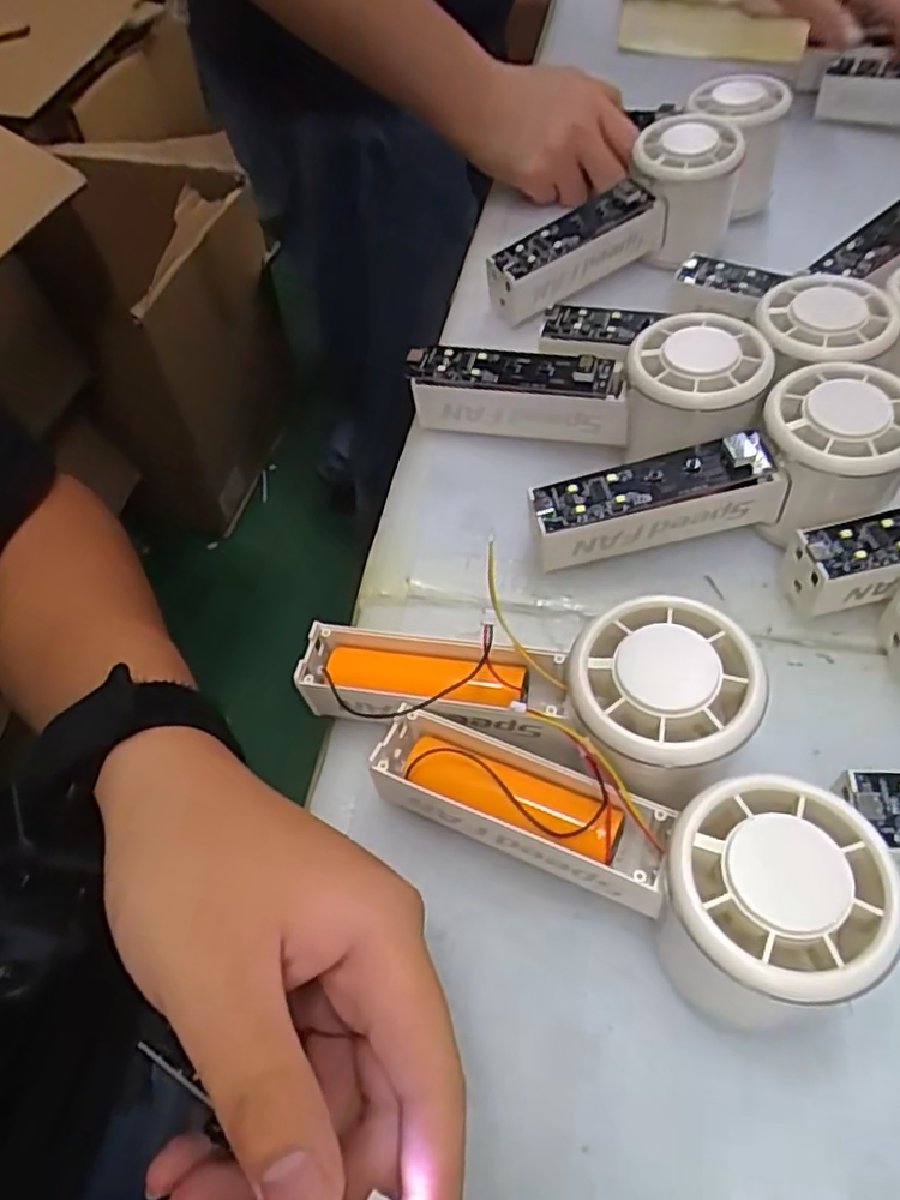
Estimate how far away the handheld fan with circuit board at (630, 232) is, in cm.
42.1
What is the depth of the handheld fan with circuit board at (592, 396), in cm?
34.1
